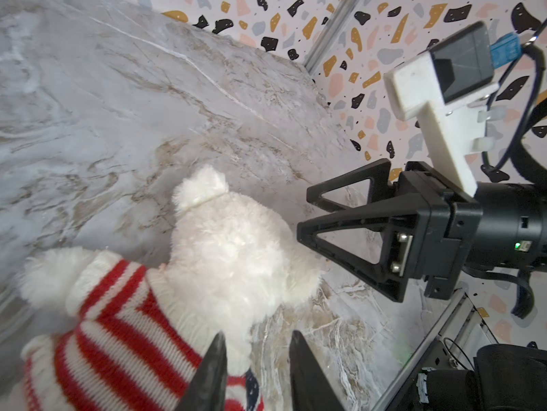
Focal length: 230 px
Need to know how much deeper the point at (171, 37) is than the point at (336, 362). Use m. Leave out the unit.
0.151

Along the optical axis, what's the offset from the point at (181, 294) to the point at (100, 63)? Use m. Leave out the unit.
0.168

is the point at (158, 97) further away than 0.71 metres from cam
no

